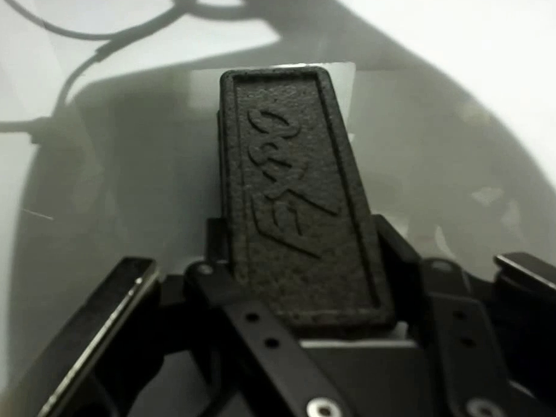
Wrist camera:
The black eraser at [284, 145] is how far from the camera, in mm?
165 millimeters.
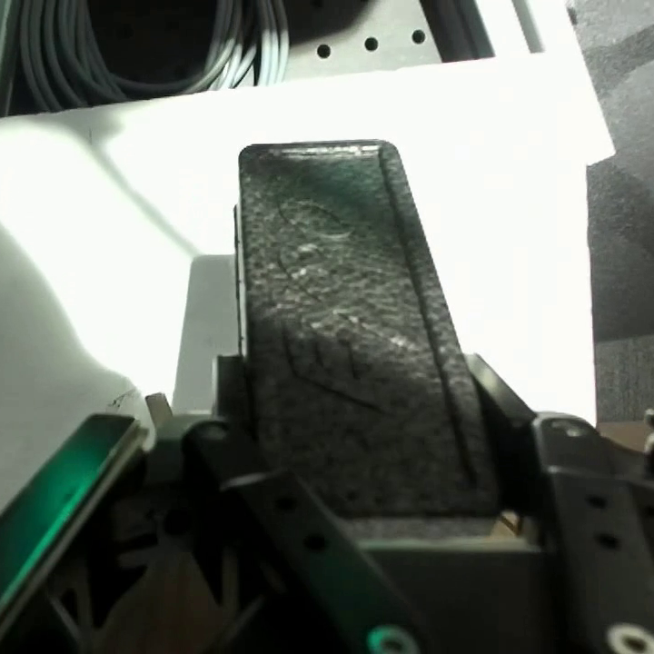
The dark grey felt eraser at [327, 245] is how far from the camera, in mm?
166 millimeters.
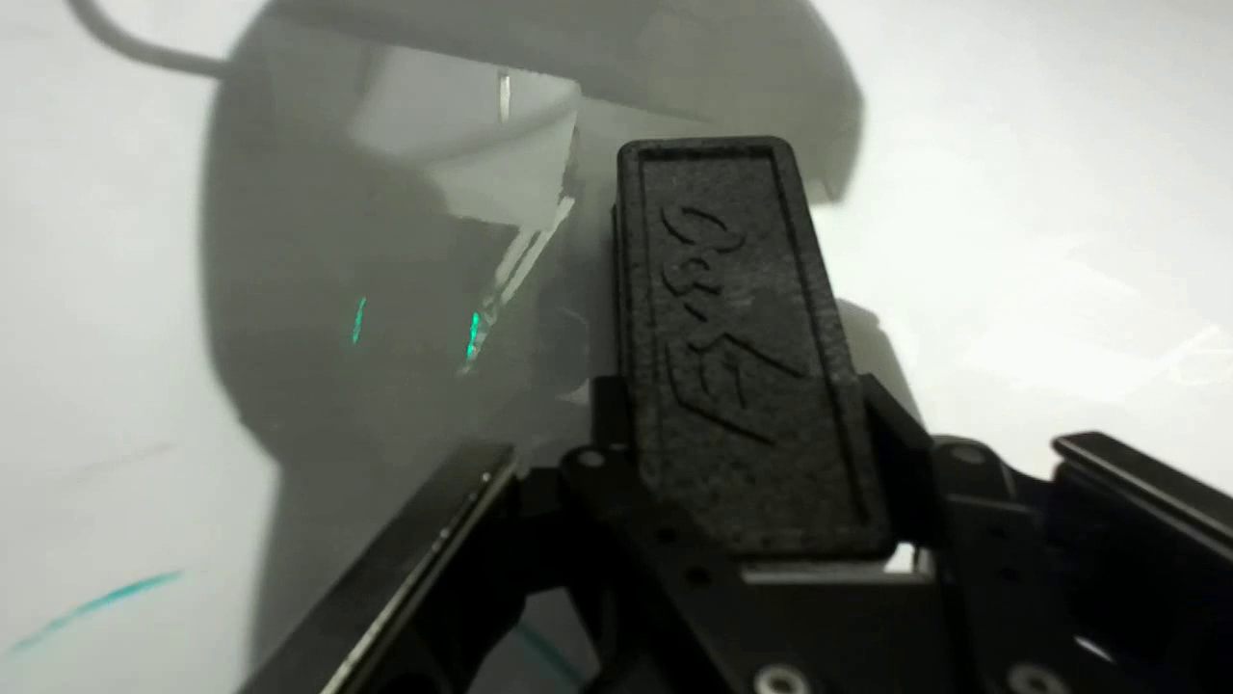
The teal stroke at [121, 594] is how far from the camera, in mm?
146 millimeters.
